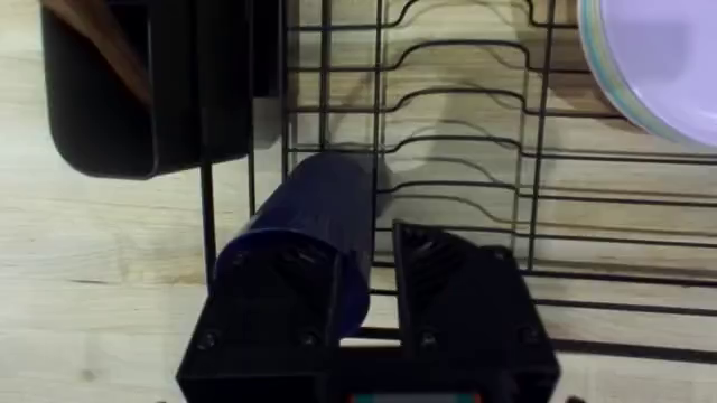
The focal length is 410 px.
Q: Looking at this photo, what's the depth of pixel (513,200)?
A: 11.6 inches
Q: Along the viewing direction, how far away is pixel (636,137)?
A: 10.9 inches
Q: Say which is more distant from the camera: pixel (696,49) or pixel (531,284).
A: pixel (531,284)
Q: From where this photo was taken, how far away is pixel (521,254)?
A: 11.8 inches
